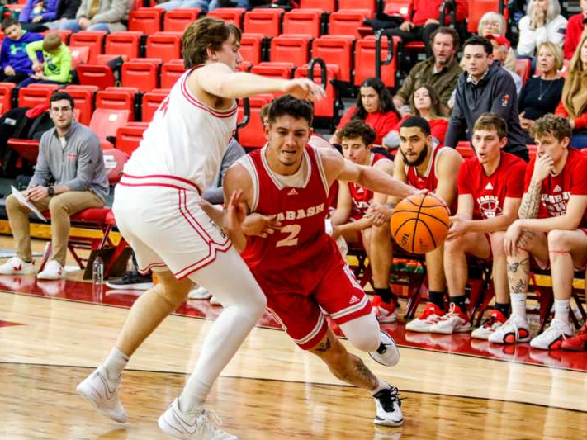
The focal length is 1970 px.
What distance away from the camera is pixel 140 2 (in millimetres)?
26104

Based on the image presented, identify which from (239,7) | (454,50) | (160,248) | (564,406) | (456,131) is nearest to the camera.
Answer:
(160,248)

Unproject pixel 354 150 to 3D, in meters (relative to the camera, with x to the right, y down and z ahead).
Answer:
(0.39, -0.44, 12.45)

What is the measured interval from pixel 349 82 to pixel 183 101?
13.1 metres

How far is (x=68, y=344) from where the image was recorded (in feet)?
35.0

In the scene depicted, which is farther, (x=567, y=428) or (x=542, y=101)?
(x=542, y=101)

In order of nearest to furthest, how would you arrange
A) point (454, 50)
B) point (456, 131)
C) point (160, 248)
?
point (160, 248), point (456, 131), point (454, 50)

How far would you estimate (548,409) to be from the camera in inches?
333

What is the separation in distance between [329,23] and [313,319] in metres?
14.5

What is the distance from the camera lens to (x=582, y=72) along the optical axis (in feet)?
49.4

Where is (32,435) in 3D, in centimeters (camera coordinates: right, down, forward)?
(-93, 77, 704)

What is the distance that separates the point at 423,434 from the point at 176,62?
14718mm

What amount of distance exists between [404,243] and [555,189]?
283cm

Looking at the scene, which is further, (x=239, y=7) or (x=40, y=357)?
(x=239, y=7)

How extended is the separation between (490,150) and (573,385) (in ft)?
8.82

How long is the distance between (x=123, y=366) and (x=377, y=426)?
40.5 inches

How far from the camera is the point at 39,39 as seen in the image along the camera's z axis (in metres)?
24.2

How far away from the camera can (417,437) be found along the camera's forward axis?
7.47 m

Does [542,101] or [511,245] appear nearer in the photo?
[511,245]

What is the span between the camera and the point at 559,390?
9.32 m

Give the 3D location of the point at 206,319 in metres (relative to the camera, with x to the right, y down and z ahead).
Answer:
(-0.56, 0.65, 12.74)

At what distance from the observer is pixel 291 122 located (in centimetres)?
730

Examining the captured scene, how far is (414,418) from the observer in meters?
8.10
